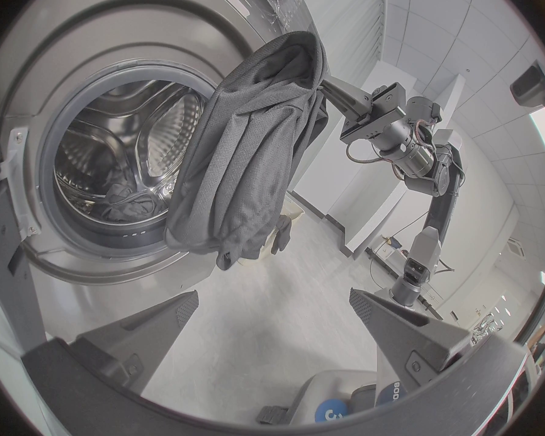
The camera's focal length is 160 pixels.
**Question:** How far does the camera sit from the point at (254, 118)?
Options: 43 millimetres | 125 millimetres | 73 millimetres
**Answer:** 125 millimetres

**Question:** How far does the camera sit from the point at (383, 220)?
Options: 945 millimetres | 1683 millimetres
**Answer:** 1683 millimetres

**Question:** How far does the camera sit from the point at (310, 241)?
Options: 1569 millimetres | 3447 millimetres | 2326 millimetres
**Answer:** 1569 millimetres

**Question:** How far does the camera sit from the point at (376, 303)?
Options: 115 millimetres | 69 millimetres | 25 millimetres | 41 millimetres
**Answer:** 69 millimetres

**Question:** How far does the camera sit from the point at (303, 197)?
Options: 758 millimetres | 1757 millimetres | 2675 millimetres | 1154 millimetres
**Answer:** 2675 millimetres

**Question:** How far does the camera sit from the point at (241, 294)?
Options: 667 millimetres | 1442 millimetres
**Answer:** 667 millimetres

